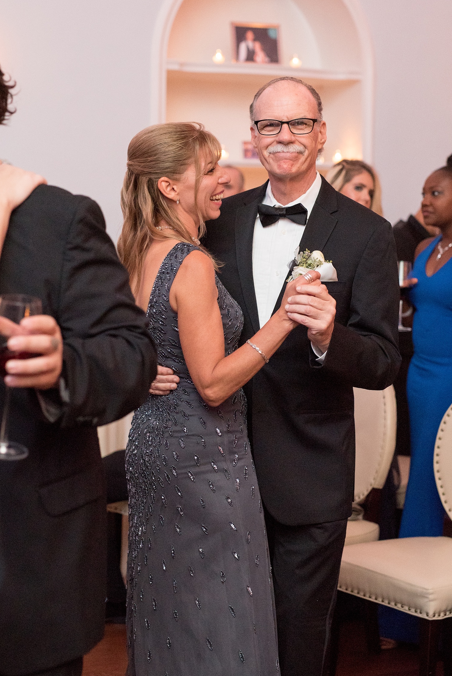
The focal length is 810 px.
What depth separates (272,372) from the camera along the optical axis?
211cm

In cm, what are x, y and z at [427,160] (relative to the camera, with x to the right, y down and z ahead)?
(121, -107, 485)

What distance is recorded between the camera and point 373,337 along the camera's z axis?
2.05 metres

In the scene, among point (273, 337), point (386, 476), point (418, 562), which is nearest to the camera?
point (273, 337)

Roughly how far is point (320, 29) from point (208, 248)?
3.21m

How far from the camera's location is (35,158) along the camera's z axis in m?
4.21

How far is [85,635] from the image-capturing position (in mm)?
1230

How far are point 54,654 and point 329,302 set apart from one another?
3.07 feet

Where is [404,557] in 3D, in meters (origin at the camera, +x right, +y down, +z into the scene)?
(0.59, 0.73, 2.68)

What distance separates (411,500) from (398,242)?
159 cm

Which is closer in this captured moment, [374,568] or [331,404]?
[331,404]

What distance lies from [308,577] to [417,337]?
1708mm

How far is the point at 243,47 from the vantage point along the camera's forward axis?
4814mm

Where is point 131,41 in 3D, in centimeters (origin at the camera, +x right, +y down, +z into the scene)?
(-50, -159, 431)

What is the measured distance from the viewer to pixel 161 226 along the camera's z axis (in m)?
2.04

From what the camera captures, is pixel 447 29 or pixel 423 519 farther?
pixel 447 29

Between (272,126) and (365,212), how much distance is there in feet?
1.11

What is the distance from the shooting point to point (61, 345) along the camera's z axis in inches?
41.7

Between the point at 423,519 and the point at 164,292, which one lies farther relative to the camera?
the point at 423,519

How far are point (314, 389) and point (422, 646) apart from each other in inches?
38.2

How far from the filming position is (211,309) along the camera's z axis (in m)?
1.86

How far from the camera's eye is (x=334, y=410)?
212 centimetres

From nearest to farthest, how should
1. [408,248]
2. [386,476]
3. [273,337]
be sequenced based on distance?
[273,337] → [386,476] → [408,248]
